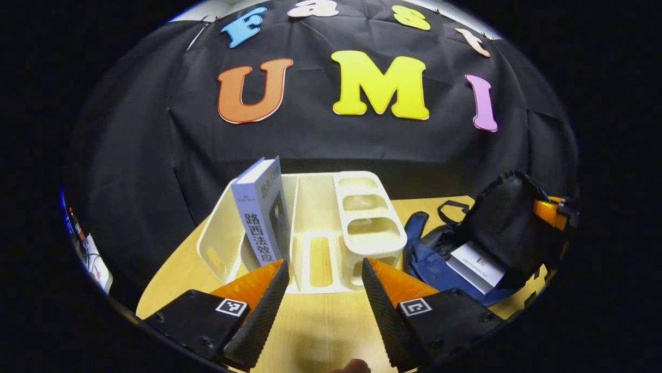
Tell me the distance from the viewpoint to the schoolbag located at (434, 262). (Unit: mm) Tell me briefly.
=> Along the camera's viewing axis, the schoolbag located at (434, 262) is 297 mm out.
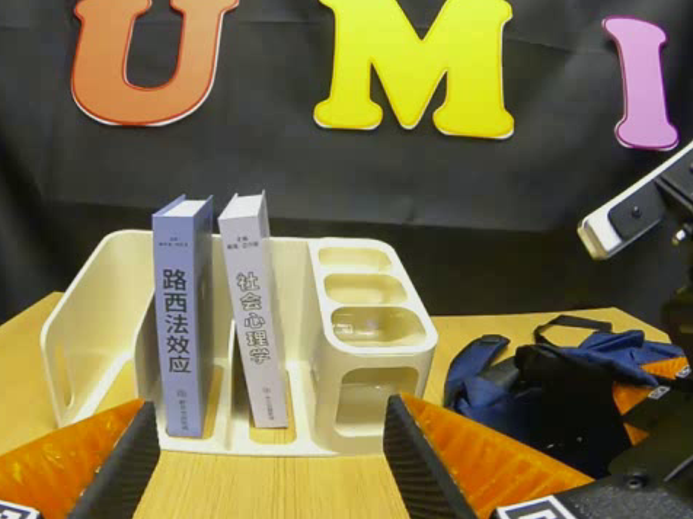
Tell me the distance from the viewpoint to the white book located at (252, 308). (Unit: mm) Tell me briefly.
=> Along the camera's viewing axis, the white book located at (252, 308) is 382 mm out.
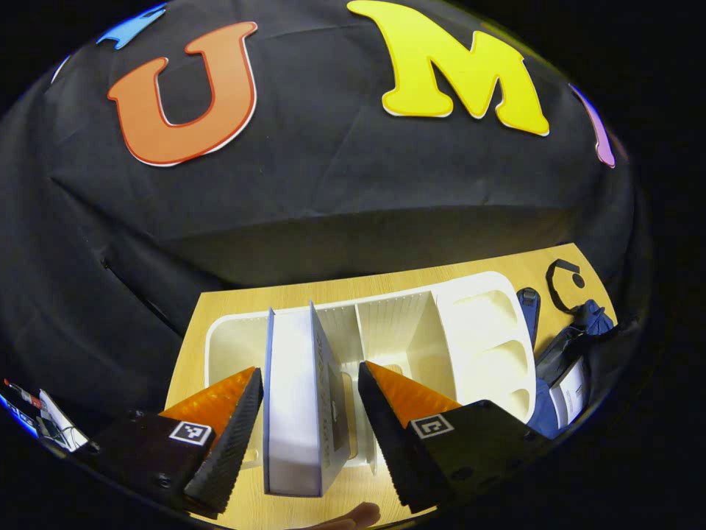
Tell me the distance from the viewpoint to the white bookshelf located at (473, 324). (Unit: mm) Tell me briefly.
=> Along the camera's viewing axis, the white bookshelf located at (473, 324) is 218 mm out.
